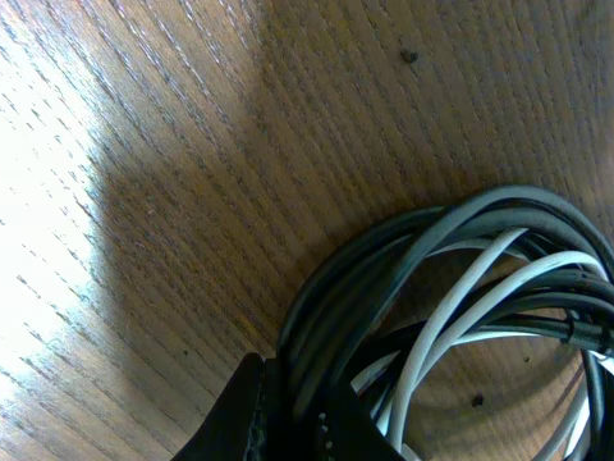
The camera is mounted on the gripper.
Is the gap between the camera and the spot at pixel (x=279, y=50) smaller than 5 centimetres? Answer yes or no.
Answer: No.
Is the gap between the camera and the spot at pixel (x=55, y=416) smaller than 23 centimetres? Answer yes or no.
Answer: Yes.
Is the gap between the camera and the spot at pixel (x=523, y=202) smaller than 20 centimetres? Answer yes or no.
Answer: Yes.
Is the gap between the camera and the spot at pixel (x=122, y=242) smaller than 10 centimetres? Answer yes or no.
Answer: Yes.
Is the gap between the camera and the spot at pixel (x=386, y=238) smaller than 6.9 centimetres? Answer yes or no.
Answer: No.
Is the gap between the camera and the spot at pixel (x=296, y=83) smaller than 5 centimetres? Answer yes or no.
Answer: No.
